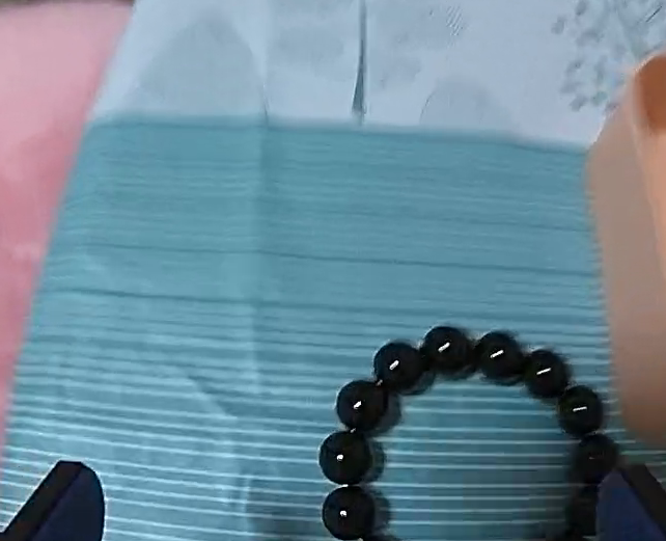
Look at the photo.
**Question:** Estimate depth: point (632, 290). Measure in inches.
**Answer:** 7 inches

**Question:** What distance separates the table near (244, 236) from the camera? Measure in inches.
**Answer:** 8 inches

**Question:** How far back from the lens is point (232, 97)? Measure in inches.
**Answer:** 9 inches

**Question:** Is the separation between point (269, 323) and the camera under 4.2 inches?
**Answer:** no

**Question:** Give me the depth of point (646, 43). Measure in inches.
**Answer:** 10 inches

